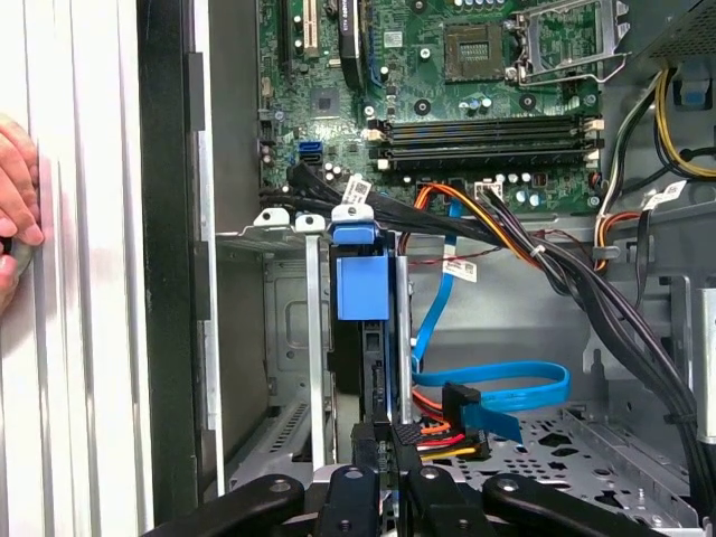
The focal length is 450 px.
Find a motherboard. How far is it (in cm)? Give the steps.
Location: (406, 94)
Edge pixels: (261, 106), (599, 106)
Apparent span = 599 - 261 = 338 px
Actual span ≈ 24.4 cm
Depth = focal length × actual span / apparent span = 450 × 24.4 / 338 = 32.5 cm
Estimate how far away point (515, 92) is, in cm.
31.7
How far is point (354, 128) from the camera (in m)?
0.325
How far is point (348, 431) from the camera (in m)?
0.189
